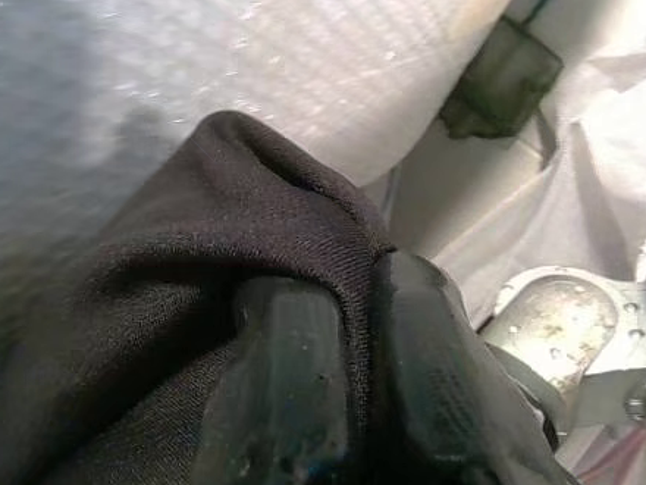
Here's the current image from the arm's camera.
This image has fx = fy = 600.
So how far away from us is the dark garment at x=138, y=399 in this picture?
A) 0.913 meters
B) 0.099 meters
C) 0.436 meters
D) 0.208 meters
Answer: B
Which is closer: point x=229, y=100, point x=116, y=396?
A) point x=116, y=396
B) point x=229, y=100
Answer: A
What's the distance to point x=494, y=382 from the camera position?
A) 0.065 meters
B) 0.503 meters
C) 0.255 meters
D) 0.129 meters
Answer: A
Where along the depth axis is point x=15, y=31, counting from the camera?
A) 0.554 meters
B) 0.256 meters
C) 0.118 meters
Answer: C
depth from camera for point x=413, y=293
A) 0.019 meters
B) 0.077 meters
C) 0.039 meters
Answer: B
